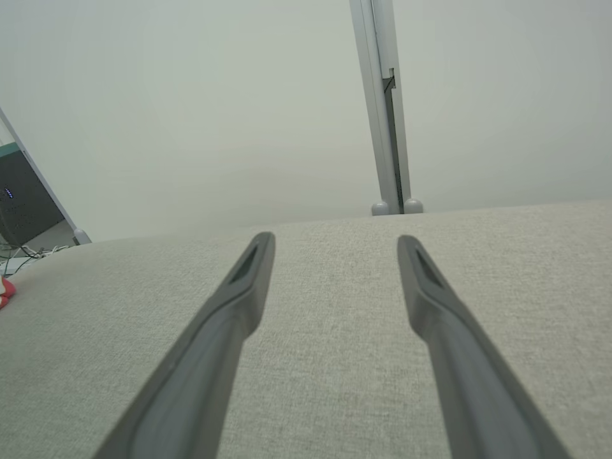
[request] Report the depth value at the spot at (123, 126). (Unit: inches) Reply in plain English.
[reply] The spot at (123, 126) is at a depth of 30.8 inches.
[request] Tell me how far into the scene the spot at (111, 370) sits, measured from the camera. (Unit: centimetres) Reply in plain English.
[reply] From where the picture was taken, the spot at (111, 370) is about 25.7 centimetres away.
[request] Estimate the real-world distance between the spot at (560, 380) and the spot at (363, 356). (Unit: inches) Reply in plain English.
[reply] In the real scene, the spot at (560, 380) and the spot at (363, 356) are separated by 4.4 inches, point to point.
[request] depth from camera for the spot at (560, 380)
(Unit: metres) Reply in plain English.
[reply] The depth of the spot at (560, 380) is 0.152 metres.
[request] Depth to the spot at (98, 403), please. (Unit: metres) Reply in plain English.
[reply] The spot at (98, 403) is at a depth of 0.230 metres.
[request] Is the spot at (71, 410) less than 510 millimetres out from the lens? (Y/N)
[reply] Y
